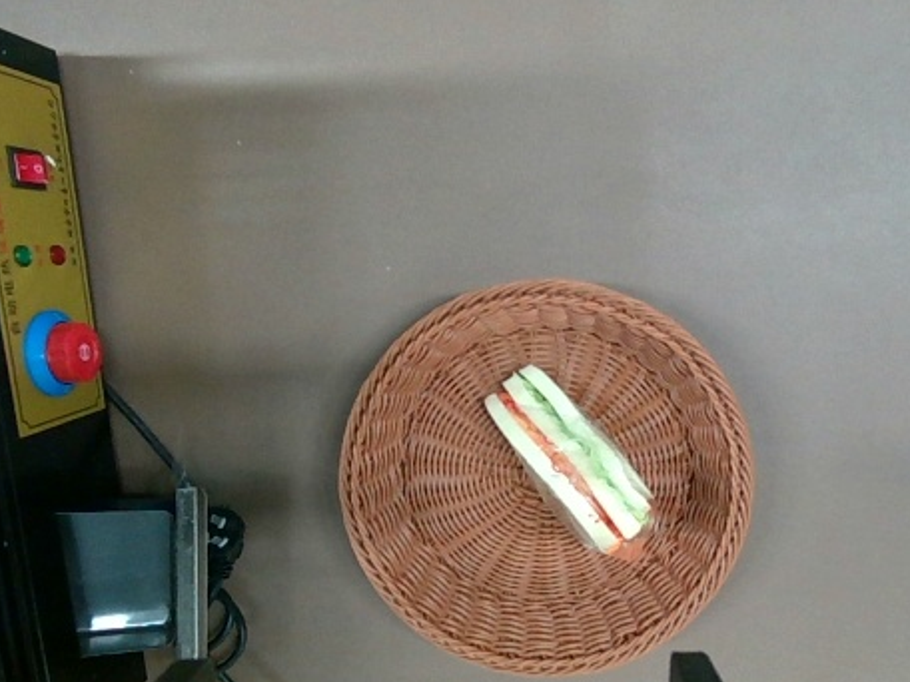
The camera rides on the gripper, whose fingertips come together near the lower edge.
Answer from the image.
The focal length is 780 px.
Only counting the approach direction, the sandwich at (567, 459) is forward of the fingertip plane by thirty-three centimetres.
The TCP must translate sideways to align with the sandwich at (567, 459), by three centimetres right.
